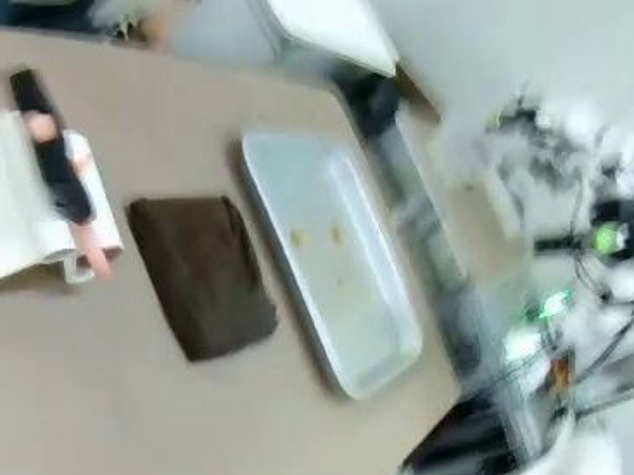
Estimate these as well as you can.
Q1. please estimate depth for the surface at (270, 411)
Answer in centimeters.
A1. Roughly 63.5 centimeters.

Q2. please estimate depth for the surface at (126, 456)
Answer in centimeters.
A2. Roughly 46.0 centimeters.

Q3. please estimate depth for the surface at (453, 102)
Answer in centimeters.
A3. Roughly 395.7 centimeters.

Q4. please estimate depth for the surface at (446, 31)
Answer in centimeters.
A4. Roughly 392.4 centimeters.

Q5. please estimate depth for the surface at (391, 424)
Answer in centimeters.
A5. Roughly 84.0 centimeters.

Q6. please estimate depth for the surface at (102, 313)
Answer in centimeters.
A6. Roughly 50.5 centimeters.

